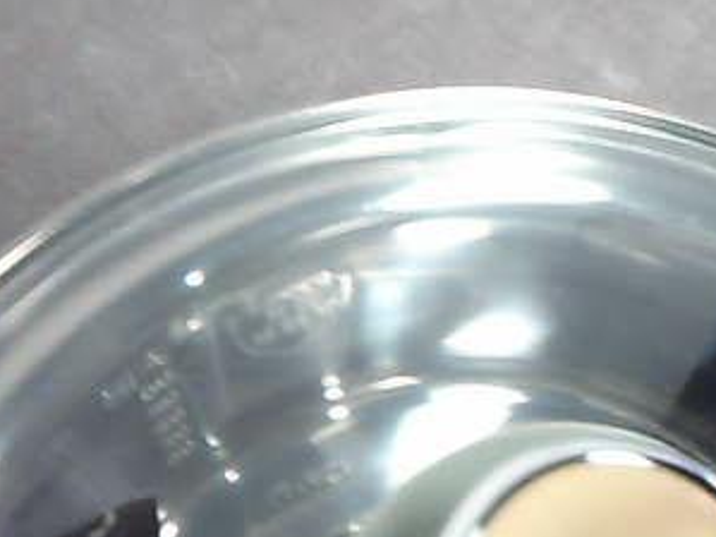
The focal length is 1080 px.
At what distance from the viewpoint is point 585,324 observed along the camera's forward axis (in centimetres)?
24.1

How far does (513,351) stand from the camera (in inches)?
9.59

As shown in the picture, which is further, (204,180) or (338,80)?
(338,80)

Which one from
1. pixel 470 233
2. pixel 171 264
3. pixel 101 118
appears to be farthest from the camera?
pixel 101 118

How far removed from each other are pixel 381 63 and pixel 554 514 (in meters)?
0.300

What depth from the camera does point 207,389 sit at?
0.224 m

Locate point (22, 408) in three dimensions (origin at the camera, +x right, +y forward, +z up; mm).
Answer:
(-56, 197, -24)

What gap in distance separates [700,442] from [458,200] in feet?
0.291

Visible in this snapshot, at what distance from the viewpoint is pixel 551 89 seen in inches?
16.00

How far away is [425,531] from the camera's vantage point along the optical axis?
13.7 cm

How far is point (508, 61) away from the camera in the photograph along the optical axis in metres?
0.413

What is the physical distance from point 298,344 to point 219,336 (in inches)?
0.68

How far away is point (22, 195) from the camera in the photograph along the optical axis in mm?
380

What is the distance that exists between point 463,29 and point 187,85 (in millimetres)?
104

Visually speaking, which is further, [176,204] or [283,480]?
[283,480]

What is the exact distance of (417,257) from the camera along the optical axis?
0.228 meters

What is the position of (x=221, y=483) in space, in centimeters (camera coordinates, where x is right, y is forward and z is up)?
(-2.8, 23.6, -4.5)

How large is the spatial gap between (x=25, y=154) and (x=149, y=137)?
0.040 meters

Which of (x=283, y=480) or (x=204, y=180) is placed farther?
(x=283, y=480)

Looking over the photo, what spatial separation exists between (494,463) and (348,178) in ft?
0.306

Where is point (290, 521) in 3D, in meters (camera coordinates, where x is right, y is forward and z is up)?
(-0.015, 0.245, -0.056)

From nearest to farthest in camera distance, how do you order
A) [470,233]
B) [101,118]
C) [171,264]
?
[171,264]
[470,233]
[101,118]

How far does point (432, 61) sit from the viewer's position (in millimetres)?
413
